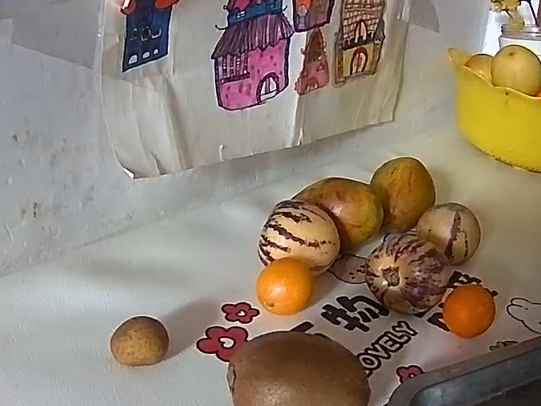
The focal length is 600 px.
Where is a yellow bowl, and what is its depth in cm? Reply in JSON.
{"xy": [529, 121], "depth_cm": 56.4}
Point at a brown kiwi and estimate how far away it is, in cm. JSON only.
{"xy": [300, 387], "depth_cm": 25.4}
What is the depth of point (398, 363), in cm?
33.5
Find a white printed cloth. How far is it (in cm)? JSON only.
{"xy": [67, 362], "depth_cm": 30.4}
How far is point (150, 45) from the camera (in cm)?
37.2
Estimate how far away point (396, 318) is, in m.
0.371
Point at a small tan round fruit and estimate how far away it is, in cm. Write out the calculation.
Location: (140, 342)
Opposite edges: (109, 341), (169, 341)
Apparent span = 169 - 109 = 60 px
Actual span ~ 3.1 cm
Distance = focal length * actual span / apparent span = 600 * 3.1 / 60 = 31.0 cm
